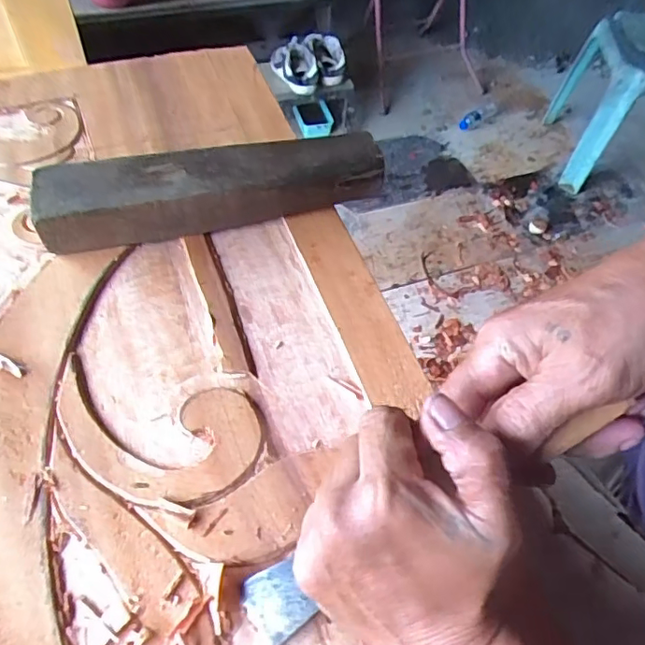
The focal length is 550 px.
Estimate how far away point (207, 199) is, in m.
0.416
